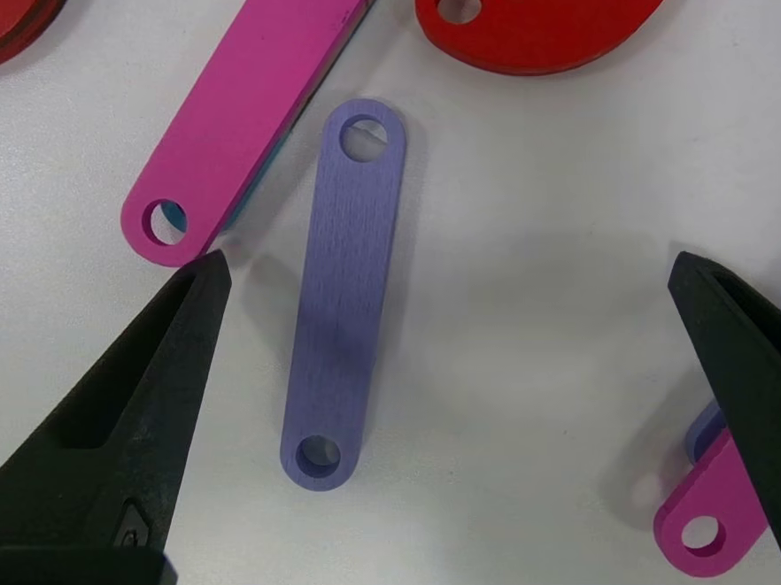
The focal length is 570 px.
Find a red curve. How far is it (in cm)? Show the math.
Location: (544, 19)
Edges: (420, 25), (641, 25)
Span in the image = 641 − 420 = 221 px
Real span ≈ 4.6 cm
Depth = focal length × real span / span in the image = 570 × 4.6 / 221 = 11.9 cm
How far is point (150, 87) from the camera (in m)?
0.128
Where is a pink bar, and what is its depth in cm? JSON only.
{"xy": [251, 108], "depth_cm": 11.8}
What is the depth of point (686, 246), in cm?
13.1
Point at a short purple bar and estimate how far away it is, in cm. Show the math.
Location: (344, 295)
Edges: (315, 491), (370, 99)
Span in the image = √((370 − 315)² + (491 − 99)²) = 396 px
Real span ≈ 8.8 cm
Depth = focal length × real span / span in the image = 570 × 8.8 / 396 = 12.7 cm
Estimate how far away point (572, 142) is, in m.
0.129
